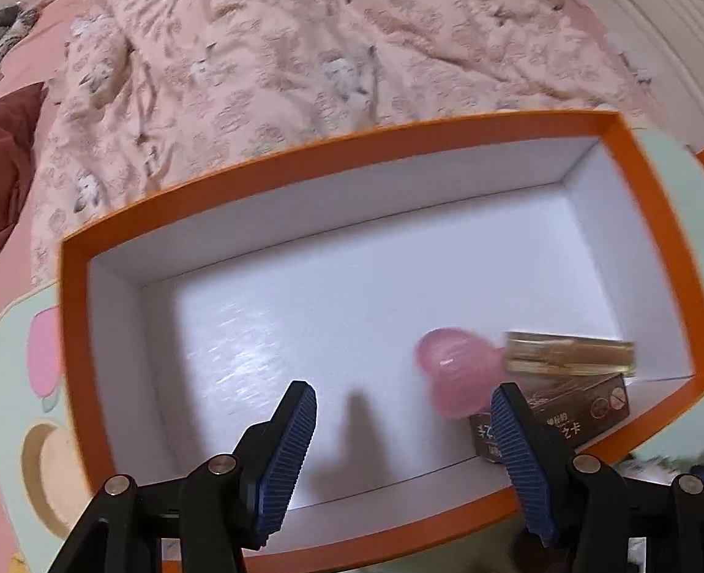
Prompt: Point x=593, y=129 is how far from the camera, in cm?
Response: 13.4 cm

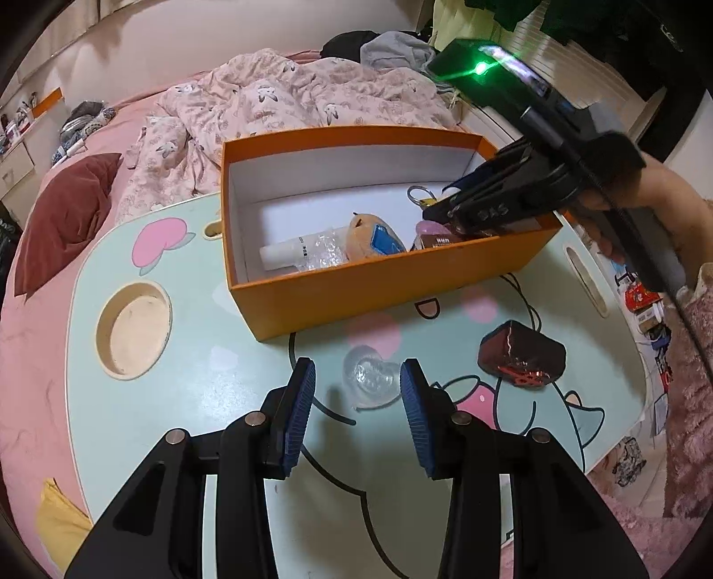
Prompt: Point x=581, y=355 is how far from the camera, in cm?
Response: 19.5 cm

